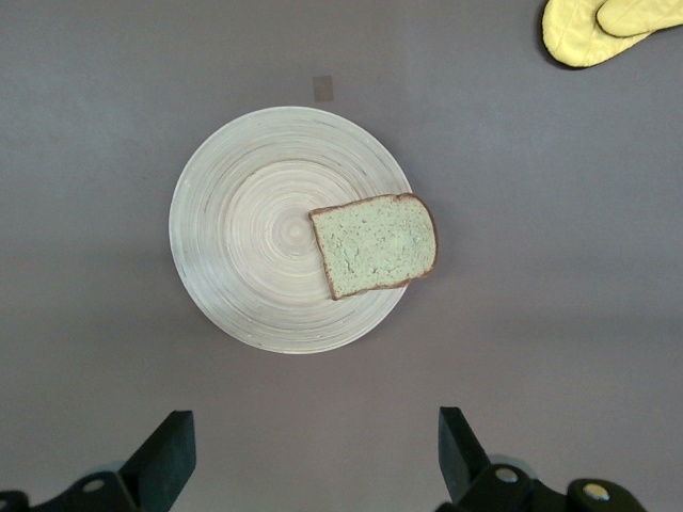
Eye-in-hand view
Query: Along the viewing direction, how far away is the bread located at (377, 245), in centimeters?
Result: Depth: 49.3 cm.
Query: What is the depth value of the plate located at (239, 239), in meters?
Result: The plate located at (239, 239) sits about 0.528 m away.
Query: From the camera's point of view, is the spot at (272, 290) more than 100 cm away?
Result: no
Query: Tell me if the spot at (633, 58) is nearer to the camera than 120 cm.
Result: yes
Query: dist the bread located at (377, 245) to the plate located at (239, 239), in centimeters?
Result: About 17.7 cm, straight-line.
